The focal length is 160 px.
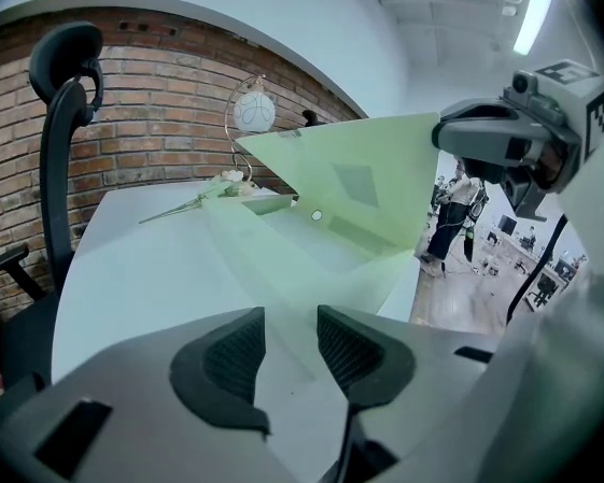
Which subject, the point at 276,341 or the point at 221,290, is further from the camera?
the point at 221,290

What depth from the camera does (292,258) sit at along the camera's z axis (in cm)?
15.4

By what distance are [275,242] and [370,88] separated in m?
1.717

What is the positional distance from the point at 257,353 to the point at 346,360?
0.199ft

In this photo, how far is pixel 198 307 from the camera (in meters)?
0.153

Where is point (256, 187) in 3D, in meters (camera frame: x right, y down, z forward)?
(-0.184, -0.219, 0.621)

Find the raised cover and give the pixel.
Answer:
[366, 186]

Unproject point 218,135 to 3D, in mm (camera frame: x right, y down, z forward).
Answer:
(-369, -469, 575)

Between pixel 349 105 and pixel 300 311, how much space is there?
60.72 inches

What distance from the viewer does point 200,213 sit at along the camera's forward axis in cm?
33.6

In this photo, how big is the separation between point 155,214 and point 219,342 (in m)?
0.381

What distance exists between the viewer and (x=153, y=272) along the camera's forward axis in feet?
0.549

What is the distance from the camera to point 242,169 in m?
0.759

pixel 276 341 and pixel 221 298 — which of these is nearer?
pixel 276 341

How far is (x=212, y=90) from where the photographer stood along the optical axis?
45.0 centimetres

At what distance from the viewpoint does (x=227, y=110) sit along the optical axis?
21.39 inches

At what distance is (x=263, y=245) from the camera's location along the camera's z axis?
16.4 cm

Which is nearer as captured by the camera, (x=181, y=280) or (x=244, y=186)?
(x=181, y=280)
